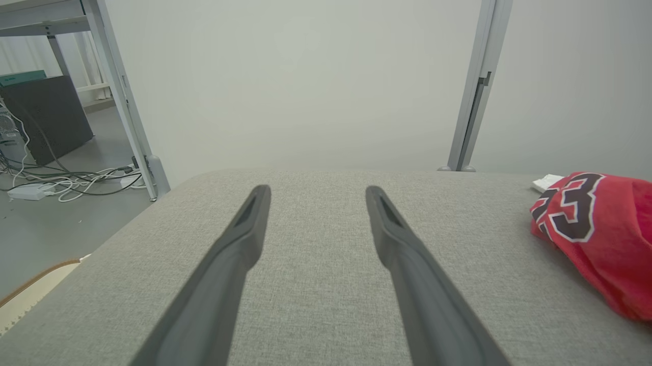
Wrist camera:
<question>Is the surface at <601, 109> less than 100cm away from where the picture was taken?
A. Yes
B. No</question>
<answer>A</answer>
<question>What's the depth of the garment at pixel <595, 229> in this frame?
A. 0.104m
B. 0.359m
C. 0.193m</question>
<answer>C</answer>
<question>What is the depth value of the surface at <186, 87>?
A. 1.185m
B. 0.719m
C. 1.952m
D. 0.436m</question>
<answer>B</answer>
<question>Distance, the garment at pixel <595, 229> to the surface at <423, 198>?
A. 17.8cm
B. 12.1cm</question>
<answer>A</answer>
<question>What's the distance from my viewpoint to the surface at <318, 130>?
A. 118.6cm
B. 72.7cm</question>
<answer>B</answer>
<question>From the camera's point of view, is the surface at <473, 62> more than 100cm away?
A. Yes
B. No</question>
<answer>B</answer>
